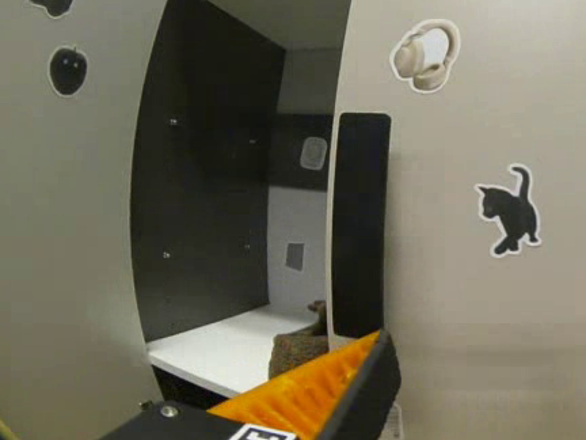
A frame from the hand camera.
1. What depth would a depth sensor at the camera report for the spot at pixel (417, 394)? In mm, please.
272mm
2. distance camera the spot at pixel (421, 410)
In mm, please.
272mm
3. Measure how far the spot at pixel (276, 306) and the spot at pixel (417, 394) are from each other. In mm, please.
431mm
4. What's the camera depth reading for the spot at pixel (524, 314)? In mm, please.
229mm
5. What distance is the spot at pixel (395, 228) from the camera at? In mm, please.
265mm
